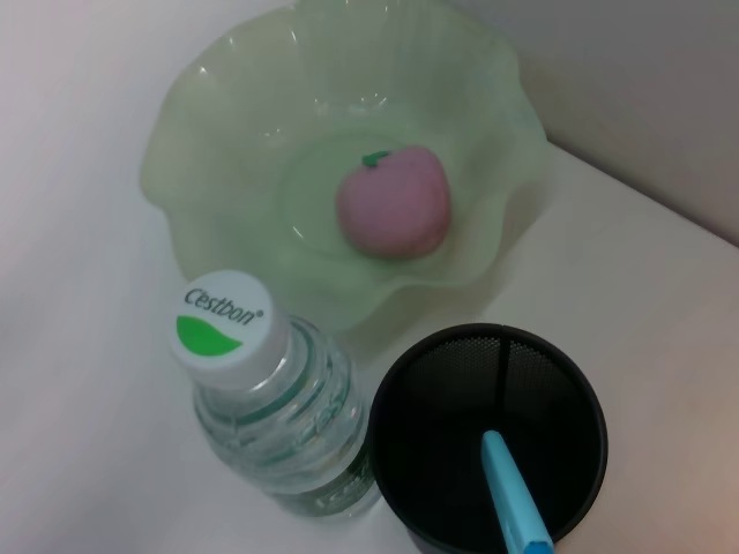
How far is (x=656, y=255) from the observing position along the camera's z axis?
382 millimetres

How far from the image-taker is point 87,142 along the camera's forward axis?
467 mm

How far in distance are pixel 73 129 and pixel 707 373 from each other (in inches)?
16.30

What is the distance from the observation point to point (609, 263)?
383 millimetres

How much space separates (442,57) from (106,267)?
0.766ft

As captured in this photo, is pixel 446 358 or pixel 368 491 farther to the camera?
pixel 368 491

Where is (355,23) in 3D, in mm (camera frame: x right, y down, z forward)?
(-14, -155, 426)

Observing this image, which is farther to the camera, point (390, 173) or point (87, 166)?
point (87, 166)

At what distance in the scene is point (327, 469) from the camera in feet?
0.830

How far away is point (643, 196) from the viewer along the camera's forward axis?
1.310ft

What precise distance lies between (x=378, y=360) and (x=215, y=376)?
18.8 centimetres

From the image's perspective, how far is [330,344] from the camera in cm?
24.5

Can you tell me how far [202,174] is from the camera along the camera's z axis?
39.5cm

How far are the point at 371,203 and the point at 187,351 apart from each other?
19.1 centimetres

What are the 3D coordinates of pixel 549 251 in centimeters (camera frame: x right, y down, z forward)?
(9.6, -1.5, 39.0)

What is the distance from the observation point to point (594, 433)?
24.4 centimetres

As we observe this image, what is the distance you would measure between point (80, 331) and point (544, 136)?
278mm

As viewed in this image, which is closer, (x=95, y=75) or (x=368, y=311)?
(x=368, y=311)

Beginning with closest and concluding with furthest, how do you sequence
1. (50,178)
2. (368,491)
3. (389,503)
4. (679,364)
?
(389,503) → (368,491) → (679,364) → (50,178)

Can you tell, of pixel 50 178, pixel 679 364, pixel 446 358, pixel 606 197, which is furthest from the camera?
pixel 50 178

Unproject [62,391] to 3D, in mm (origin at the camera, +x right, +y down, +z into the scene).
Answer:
(-171, 62, 384)

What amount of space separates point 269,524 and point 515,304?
0.554ft

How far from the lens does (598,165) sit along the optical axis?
0.416 metres
